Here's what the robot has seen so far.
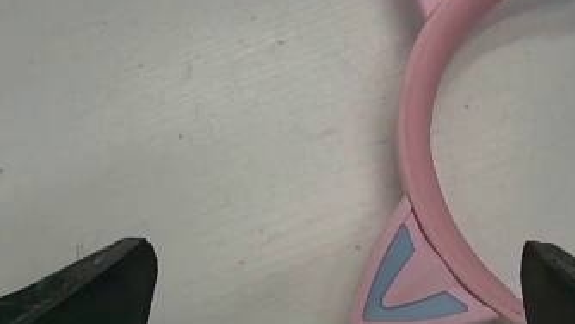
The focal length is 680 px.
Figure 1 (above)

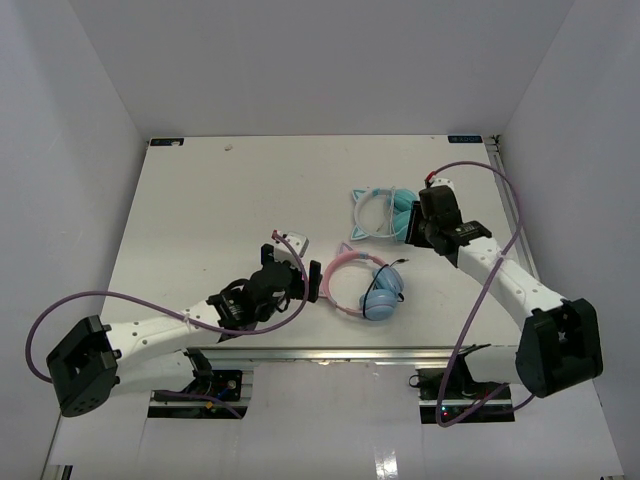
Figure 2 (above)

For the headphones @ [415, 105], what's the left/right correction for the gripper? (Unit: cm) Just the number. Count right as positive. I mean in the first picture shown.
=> 2.6
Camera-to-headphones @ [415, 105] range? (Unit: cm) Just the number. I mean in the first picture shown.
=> 25.4
